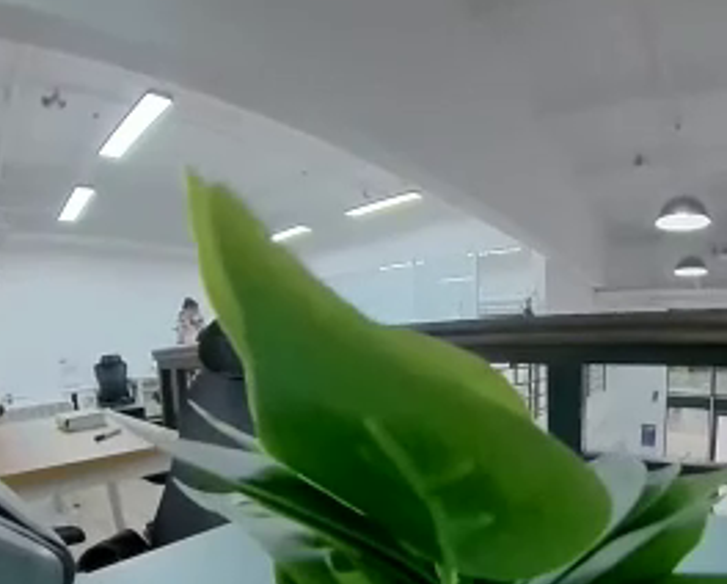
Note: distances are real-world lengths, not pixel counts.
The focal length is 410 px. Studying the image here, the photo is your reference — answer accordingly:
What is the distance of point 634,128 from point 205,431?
15.867ft

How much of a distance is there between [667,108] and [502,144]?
1.785m

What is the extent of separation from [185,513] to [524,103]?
14.241 feet

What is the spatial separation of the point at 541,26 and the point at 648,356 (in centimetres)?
361.1

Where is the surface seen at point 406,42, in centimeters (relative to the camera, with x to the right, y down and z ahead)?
(19.9, -168.2, 277.9)

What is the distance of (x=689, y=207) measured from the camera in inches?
118.55

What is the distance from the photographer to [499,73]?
3.581 meters

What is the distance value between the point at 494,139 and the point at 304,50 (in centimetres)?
198.8

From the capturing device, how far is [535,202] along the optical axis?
431.7 cm

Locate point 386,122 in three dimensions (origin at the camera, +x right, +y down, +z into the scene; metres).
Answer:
(0.115, -1.101, 2.786)

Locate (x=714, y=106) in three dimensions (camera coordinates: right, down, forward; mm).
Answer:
(3184, -2099, 3160)

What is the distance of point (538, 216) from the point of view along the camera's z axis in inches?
173.77

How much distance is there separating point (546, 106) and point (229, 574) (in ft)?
15.392

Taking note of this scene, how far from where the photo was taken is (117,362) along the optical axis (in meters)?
6.204

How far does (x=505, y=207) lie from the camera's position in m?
3.907

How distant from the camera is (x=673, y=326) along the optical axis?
0.467 m

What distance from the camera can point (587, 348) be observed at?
55.1 centimetres

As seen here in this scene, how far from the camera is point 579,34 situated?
10.042ft
